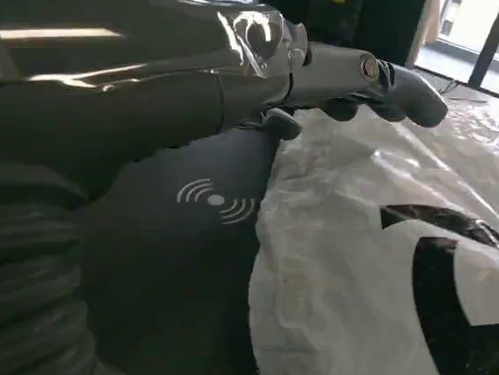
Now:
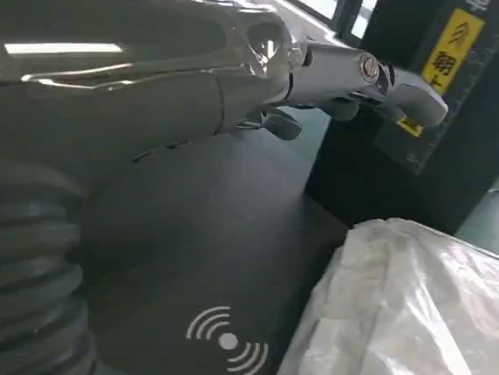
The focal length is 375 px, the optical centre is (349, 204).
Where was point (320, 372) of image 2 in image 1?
[299, 158]
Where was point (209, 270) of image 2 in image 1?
[184, 158]
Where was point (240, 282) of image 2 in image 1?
[215, 163]
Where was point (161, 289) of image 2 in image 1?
[143, 174]
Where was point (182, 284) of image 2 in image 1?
[161, 169]
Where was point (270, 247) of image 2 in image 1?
[236, 140]
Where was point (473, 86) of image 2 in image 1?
out of view
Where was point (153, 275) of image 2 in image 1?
[131, 166]
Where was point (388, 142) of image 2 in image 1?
[321, 20]
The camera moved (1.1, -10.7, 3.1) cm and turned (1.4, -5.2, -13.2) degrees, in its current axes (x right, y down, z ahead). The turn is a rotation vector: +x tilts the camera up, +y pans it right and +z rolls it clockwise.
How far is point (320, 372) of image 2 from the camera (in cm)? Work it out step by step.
In image 1: (299, 158)
Lens distortion: small
Without the rotation = (299, 158) rotated by (-1.4, 5.2, 13.2) degrees = (344, 161)
Shift in y = 161 − 372 = -211 px
Pixels from centre = 161 − 204 = -43 px
Depth = (focal length × move down − pixels from centre × move ahead) / shift = (375 × (-10.7) − (-43) × 3.1) / (-211) = (-4012.5 − (-133.3)) / (-211) = -3879.2 / (-211) = 18.4 cm
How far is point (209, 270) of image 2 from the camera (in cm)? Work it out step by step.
In image 1: (184, 158)
Lens distortion: small
Without the rotation = (184, 158) rotated by (-1.4, 5.2, 13.2) degrees = (236, 137)
Shift in y = 137 − 270 = -133 px
Pixels from centre = 137 − 204 = -67 px
Depth = (focal length × move down − pixels from centre × move ahead) / shift = (375 × (-10.7) − (-67) × 3.1) / (-133) = (-4012.5 − (-207.7)) / (-133) = -3804.8 / (-133) = 28.6 cm
